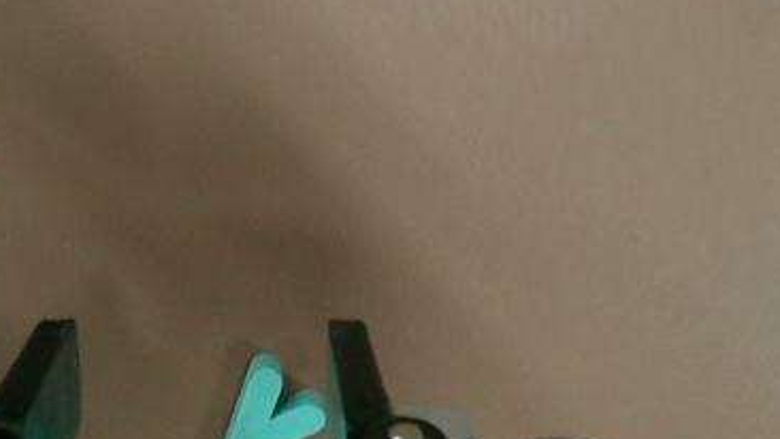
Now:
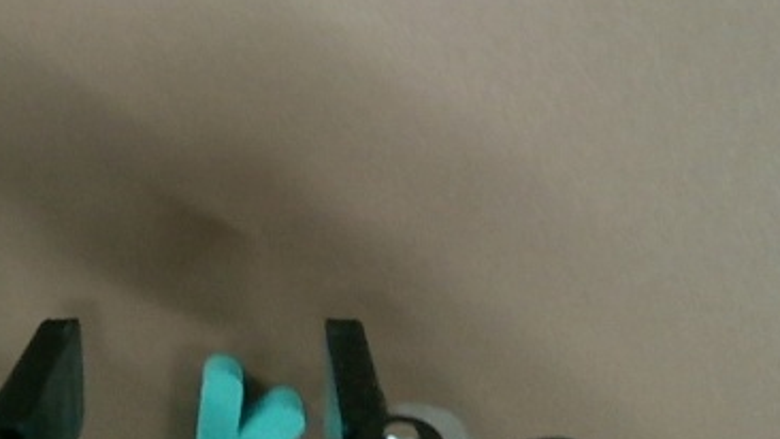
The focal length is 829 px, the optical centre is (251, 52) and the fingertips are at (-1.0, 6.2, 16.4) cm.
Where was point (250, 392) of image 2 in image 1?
[288, 384]
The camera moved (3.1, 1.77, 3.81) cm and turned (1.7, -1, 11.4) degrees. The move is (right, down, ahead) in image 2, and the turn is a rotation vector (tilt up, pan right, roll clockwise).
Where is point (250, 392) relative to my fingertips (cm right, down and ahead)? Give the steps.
Match in image 1: (288, 384)
Lens distortion: small
With the camera's turn undone = (288, 384) rotated by (-1.7, 1, -11.4) degrees = (371, 398)
Shift in x = 371 - 250 = 121 px
Pixels from centre = 371 - 251 = 120 px
Depth = (focal length * move right - pixels from centre * move ahead) / shift = (829 * 3.1 - 120 * 3.81) / 121 = (2569.9 - 457.2) / 121 = 2112.7 / 121 = 17.5 cm
Right of the camera = (x - centre x) * depth / focal length = (250 - 251) * 17.5 / 829 = 0.0 cm
Down from the camera = (y - centre y) * depth / focal length = (392 - 52) * 17.5 / 829 = 7.2 cm
From the fingertips = (right, down, depth) - fingertips = (0.0, 7.2, 17.5) - (-1.0, 6.2, 16.4) = (1.0, 1.0, 1.1) cm
Between the fingers? maybe
